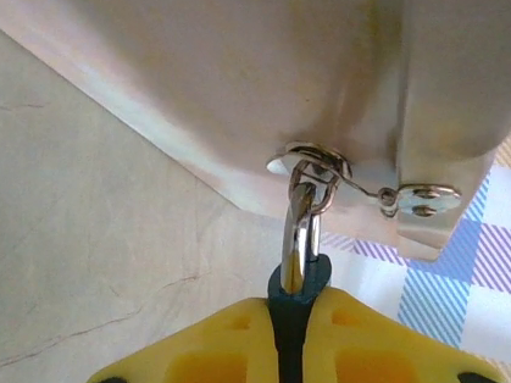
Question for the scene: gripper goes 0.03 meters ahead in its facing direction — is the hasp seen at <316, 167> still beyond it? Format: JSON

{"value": false}

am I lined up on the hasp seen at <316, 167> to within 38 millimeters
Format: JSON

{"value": true}

